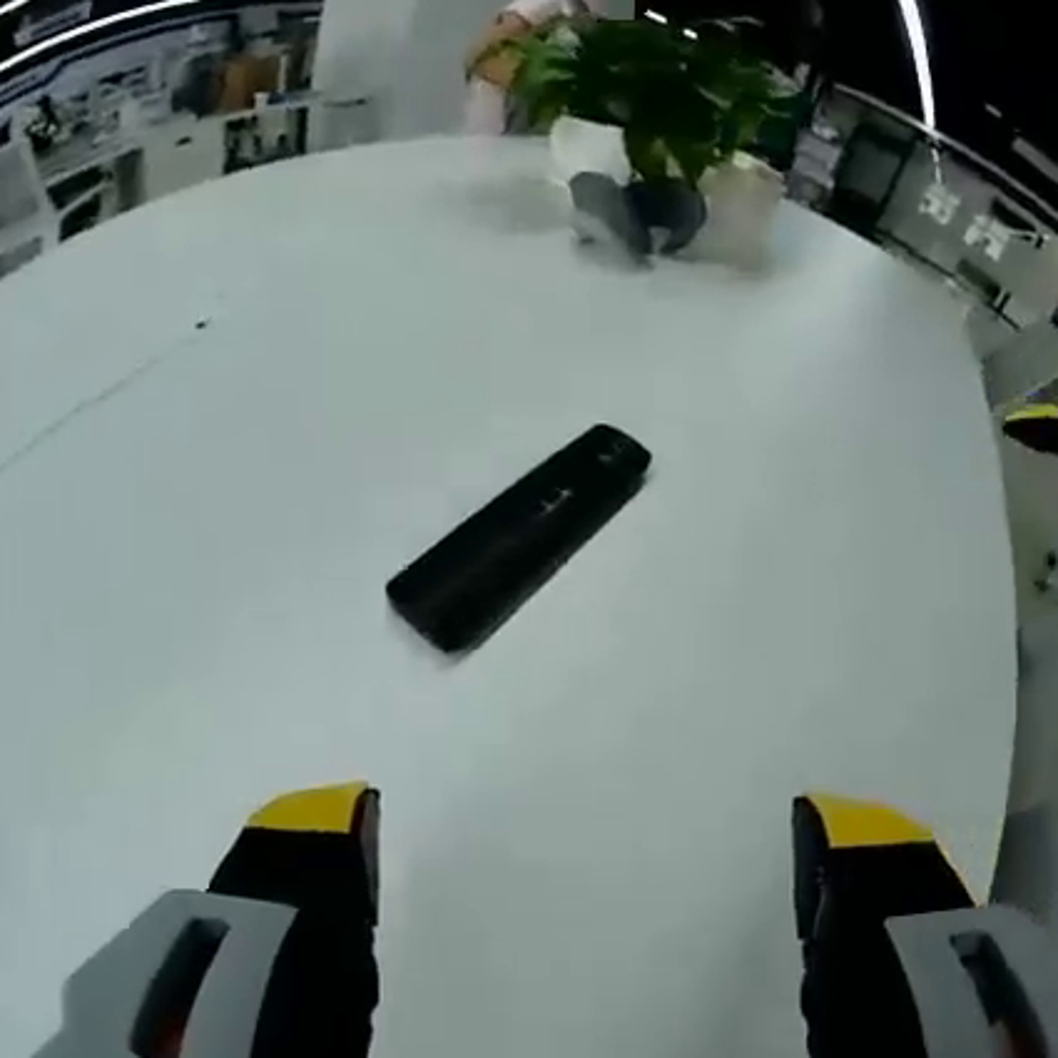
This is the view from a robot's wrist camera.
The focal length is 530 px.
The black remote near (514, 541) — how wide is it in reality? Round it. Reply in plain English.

From the image, the width of the black remote near (514, 541) is estimated at 4 centimeters.

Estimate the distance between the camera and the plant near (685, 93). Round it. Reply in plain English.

Seen from the camera, the plant near (685, 93) lies at a depth of 41 centimeters.

